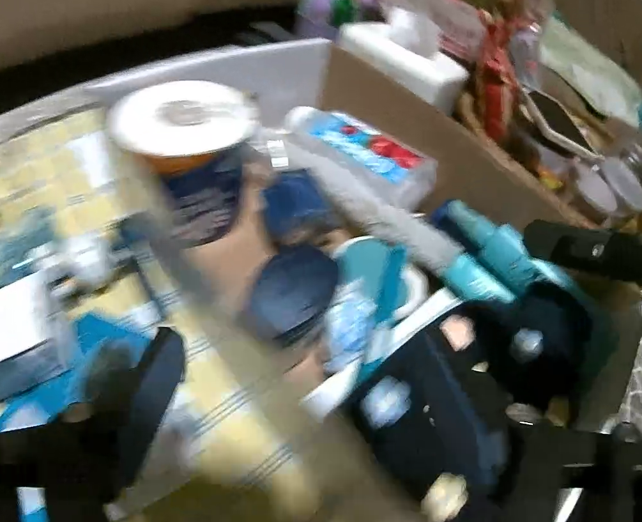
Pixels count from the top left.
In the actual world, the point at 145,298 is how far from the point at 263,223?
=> 11.4 centimeters
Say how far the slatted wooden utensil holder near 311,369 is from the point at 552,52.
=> The camera can't see the slatted wooden utensil holder from here.
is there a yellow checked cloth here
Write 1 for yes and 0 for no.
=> 1
